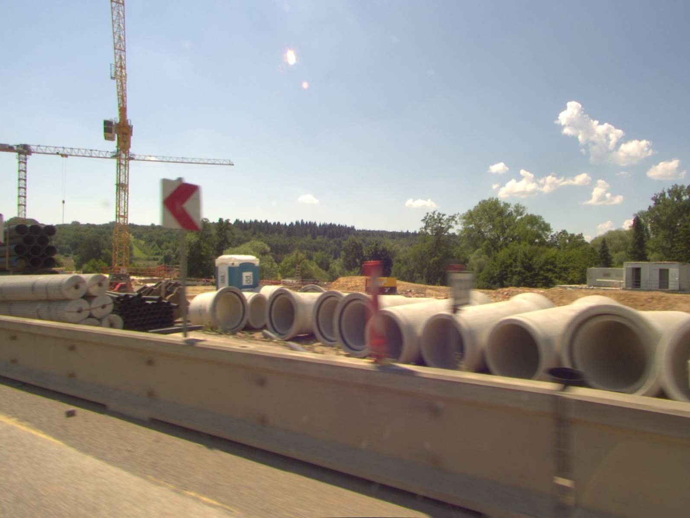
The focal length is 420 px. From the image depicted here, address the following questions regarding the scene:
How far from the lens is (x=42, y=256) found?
46.0 feet

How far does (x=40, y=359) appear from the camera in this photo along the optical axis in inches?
220

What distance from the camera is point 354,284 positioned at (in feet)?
139

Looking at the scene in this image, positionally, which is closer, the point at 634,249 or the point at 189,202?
the point at 189,202

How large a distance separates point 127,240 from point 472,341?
8412 cm

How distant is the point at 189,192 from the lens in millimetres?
4741

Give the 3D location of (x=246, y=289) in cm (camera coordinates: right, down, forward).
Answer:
(-340, 99, 1484)

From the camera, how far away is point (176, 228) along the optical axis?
4.73 m

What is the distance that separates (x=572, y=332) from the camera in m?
5.89

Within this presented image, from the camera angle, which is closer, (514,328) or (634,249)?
(514,328)

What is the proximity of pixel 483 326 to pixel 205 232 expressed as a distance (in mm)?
4679

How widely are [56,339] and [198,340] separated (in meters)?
3.42

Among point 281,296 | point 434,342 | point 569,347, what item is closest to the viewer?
point 569,347

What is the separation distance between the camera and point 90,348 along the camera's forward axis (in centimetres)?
493

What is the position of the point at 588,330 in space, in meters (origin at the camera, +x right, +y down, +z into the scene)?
(3.46, 0.98, 5.82)

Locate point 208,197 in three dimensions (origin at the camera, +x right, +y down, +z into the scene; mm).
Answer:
(-1562, -677, 4953)

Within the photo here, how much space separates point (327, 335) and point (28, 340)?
606 centimetres

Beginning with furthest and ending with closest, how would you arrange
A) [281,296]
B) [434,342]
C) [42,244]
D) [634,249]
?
[634,249]
[42,244]
[281,296]
[434,342]

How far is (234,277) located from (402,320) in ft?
27.9

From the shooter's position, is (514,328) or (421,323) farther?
(421,323)

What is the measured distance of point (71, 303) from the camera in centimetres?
859

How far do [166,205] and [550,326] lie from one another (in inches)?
216

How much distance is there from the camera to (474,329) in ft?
22.6
